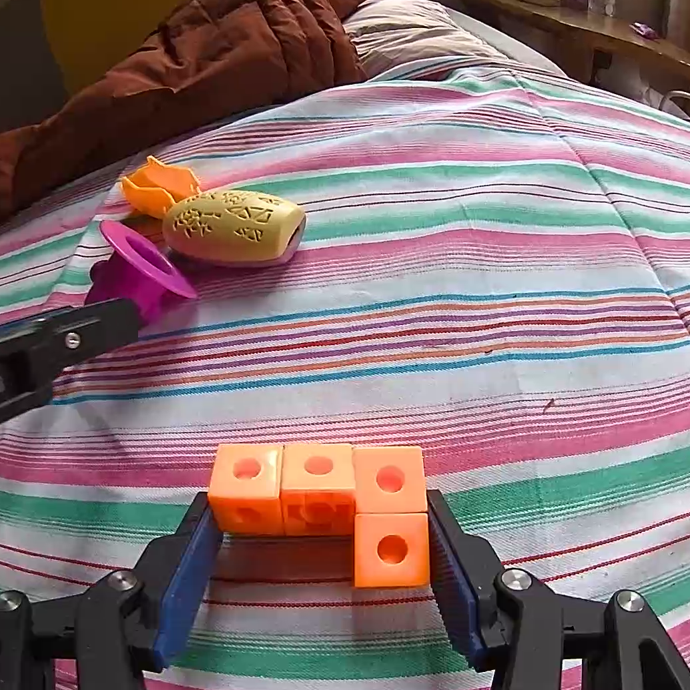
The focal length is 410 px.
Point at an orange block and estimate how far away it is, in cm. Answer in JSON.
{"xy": [243, 486], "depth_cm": 10.7}
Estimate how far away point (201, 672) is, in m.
0.103
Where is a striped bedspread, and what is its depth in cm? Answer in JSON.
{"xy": [514, 287], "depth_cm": 15.7}
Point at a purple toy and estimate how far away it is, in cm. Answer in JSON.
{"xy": [136, 272], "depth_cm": 15.2}
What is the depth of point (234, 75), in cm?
25.3
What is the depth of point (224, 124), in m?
0.273
